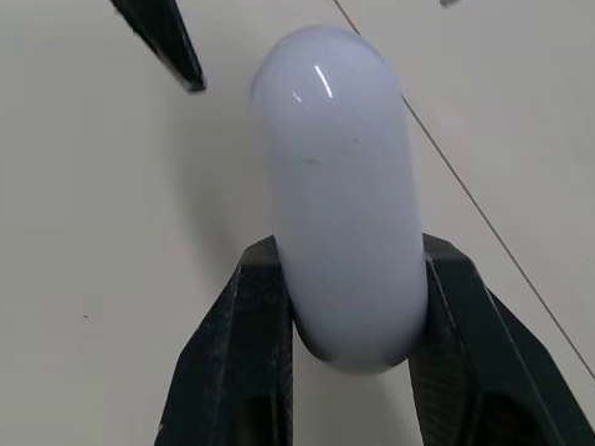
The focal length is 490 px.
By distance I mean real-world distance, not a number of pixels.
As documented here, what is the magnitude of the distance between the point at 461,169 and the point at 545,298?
0.08 meters

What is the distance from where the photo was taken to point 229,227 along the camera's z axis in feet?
0.69

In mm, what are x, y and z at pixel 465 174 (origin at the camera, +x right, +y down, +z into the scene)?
(92, -27, 264)

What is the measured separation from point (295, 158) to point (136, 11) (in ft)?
0.13

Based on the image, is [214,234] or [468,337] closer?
[468,337]

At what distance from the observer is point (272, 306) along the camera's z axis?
6.8cm

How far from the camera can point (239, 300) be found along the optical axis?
0.07m

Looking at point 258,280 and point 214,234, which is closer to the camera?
point 258,280

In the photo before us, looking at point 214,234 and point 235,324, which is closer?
point 235,324

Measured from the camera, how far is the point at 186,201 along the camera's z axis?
0.706 feet

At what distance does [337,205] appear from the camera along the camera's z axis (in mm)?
65

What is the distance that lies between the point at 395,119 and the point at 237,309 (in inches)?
1.36

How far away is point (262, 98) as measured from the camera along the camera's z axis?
68 millimetres

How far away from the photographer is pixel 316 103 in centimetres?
6.3

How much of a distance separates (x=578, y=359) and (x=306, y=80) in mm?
200

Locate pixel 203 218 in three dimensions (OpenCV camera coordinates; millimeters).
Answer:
(-41, -2, 212)

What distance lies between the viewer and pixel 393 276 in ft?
0.22

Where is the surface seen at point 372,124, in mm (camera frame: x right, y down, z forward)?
(10, -13, 64)

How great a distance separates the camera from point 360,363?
0.232ft

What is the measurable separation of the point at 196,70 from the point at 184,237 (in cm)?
13.2
